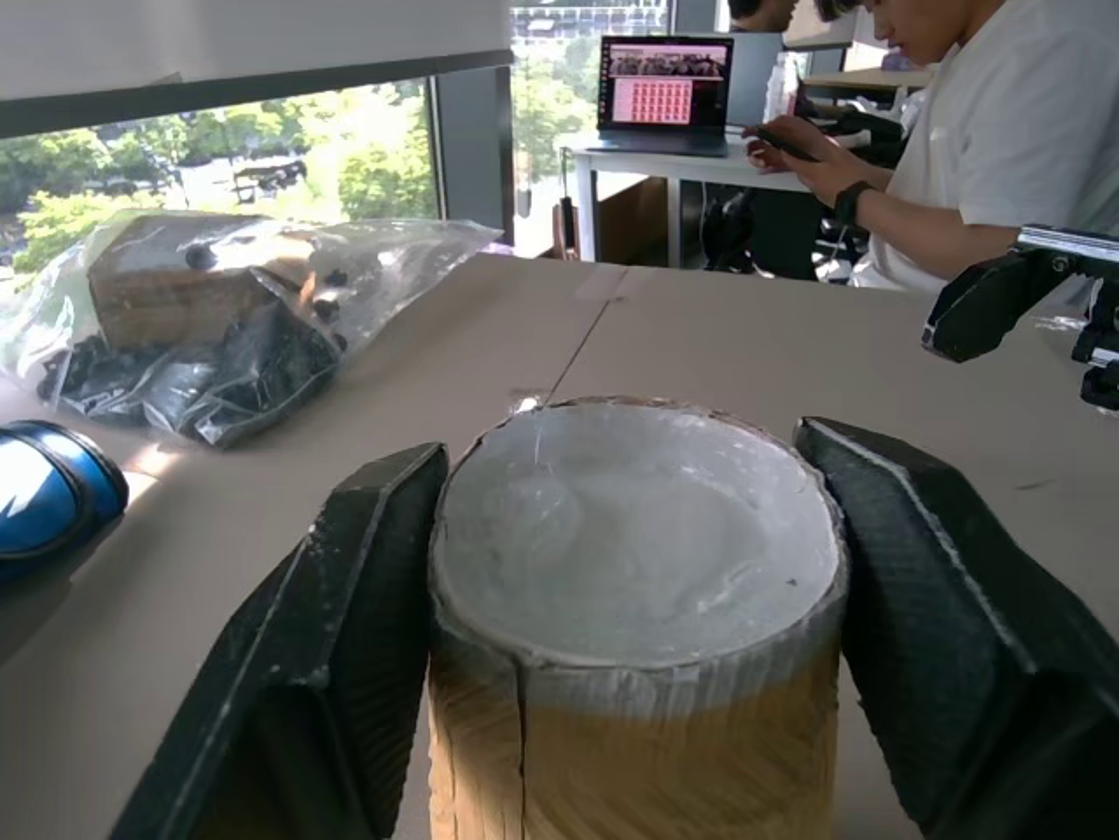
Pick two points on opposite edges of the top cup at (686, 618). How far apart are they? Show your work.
True size ≈ 4.4 cm
Opposite edges: (436, 618), (841, 618)
Size in the image = 841 - 436 = 405 px
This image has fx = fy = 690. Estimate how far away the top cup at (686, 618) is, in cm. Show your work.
Depth = focal length × true size / size in the image = 690 × 4.4 / 405 = 7.5 cm
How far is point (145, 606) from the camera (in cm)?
29.0
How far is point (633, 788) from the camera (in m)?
0.071
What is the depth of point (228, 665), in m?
0.060
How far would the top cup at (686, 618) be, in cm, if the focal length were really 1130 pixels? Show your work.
Depth = focal length × true size / size in the image = 1130 × 4.4 / 405 = 12.3 cm
